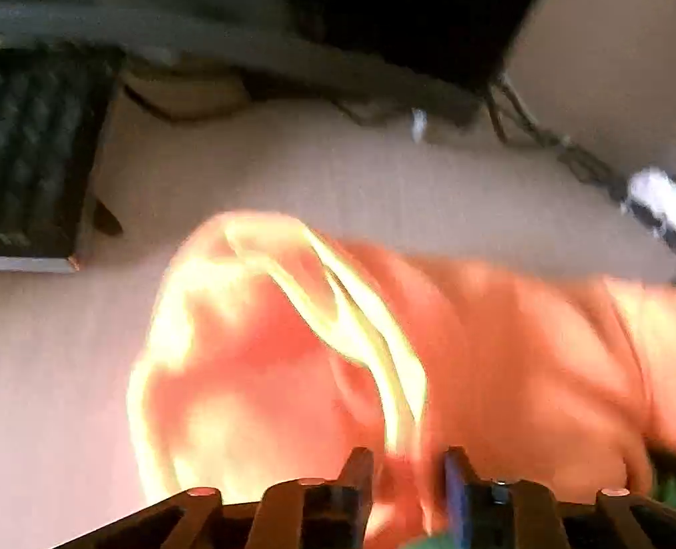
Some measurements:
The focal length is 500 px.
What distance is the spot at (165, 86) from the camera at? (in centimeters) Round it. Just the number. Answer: 34
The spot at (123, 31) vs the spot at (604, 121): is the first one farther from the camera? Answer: No.
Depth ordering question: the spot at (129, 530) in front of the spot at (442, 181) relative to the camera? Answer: Yes.
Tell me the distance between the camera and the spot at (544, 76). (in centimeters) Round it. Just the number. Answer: 43
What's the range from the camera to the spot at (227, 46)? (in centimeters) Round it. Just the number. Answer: 22
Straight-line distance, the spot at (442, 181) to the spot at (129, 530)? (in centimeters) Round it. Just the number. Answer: 33
